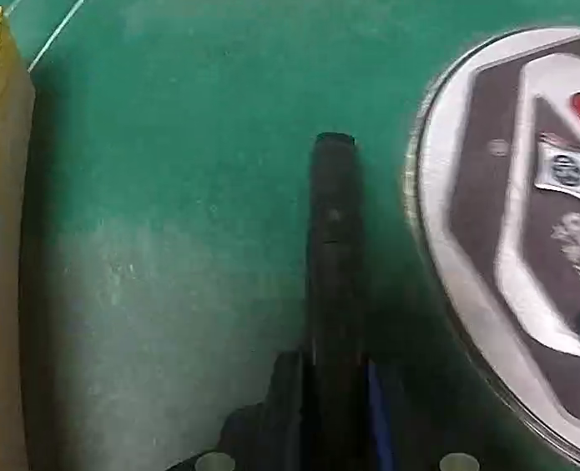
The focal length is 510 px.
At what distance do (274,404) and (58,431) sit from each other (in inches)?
2.78

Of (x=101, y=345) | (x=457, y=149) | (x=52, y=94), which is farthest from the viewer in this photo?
(x=52, y=94)

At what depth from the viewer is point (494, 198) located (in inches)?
6.05

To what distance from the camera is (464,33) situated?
0.628ft

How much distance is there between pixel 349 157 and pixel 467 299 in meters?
0.054

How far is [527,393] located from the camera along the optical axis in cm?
12.4

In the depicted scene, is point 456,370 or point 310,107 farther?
point 310,107

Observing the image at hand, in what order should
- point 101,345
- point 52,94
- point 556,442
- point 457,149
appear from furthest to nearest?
point 52,94
point 457,149
point 101,345
point 556,442

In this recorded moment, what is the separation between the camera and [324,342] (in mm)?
117

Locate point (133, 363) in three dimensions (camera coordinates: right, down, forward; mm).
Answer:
(-44, 35, 135)

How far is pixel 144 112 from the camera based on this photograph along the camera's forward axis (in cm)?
17.7

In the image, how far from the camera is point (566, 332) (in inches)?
5.18

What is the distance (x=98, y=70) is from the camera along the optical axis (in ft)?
0.624

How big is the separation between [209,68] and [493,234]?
11.8 cm

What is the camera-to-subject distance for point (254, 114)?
0.570 feet

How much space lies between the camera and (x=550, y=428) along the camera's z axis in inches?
4.68

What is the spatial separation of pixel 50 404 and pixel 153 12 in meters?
0.165

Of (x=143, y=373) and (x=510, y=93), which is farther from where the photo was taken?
(x=510, y=93)

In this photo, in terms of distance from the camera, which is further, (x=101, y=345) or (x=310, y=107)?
(x=310, y=107)

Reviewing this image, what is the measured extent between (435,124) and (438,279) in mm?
58

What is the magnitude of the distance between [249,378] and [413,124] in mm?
100

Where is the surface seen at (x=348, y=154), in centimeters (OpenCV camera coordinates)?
(1.7, -2.4, 15.0)

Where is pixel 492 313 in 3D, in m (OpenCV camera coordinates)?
(0.057, 0.022, 0.136)
